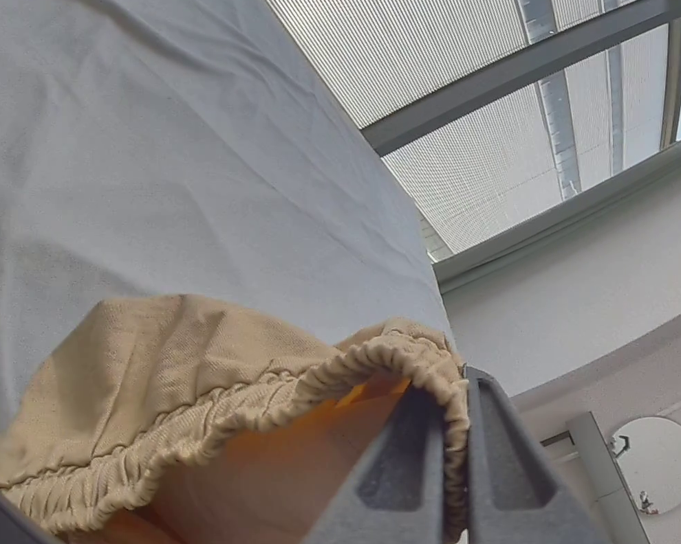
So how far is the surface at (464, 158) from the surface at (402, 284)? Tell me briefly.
0.82 m or so.
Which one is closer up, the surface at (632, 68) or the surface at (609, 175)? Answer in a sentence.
The surface at (632, 68) is nearer the lens.
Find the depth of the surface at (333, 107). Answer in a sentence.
The depth is 1.11 m.
